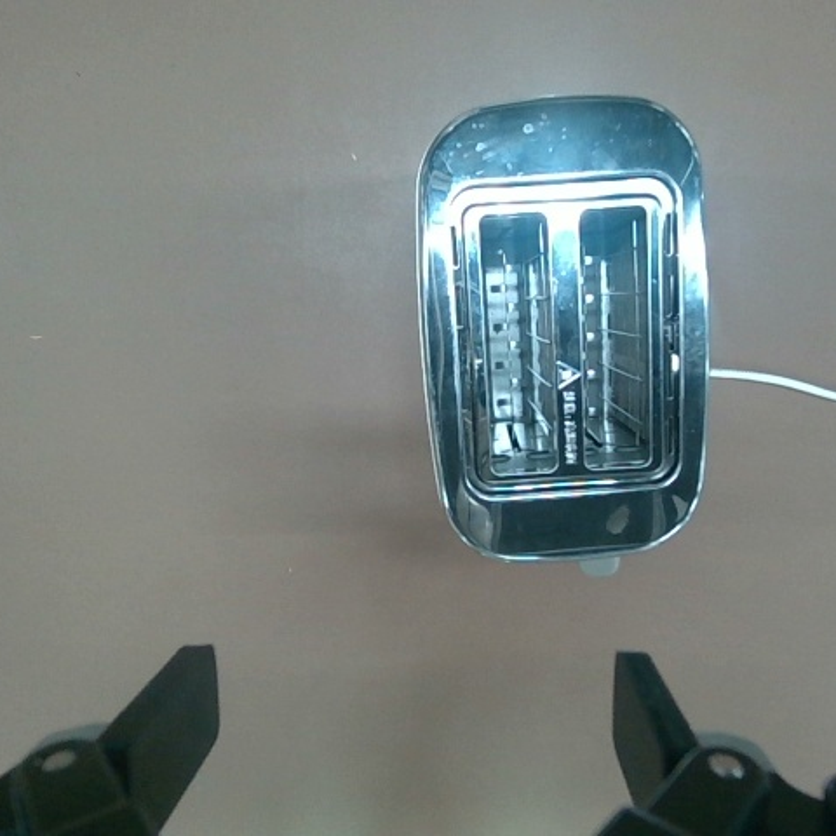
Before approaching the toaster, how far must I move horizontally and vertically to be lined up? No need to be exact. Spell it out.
Right: seven centimetres; up: eight centimetres
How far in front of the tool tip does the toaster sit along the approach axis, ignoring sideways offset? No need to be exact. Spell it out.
Twenty-one centimetres
